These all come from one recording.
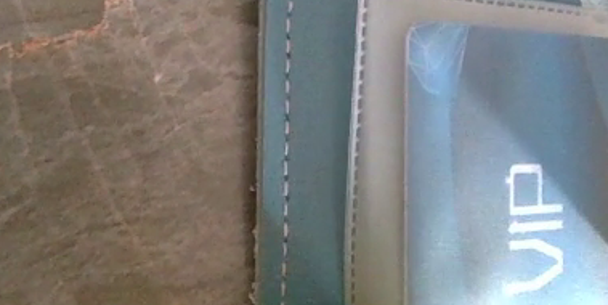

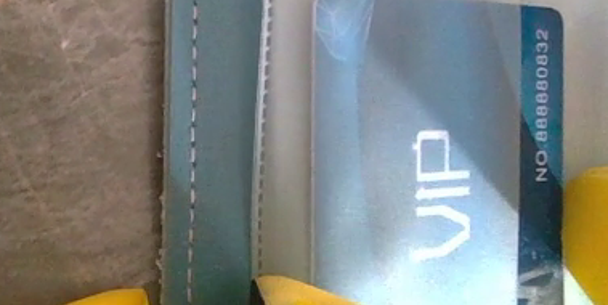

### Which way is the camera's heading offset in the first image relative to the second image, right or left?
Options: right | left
left

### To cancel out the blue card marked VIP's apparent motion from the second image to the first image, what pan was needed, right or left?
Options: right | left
right

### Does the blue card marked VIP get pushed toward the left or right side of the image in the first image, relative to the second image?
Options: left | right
right

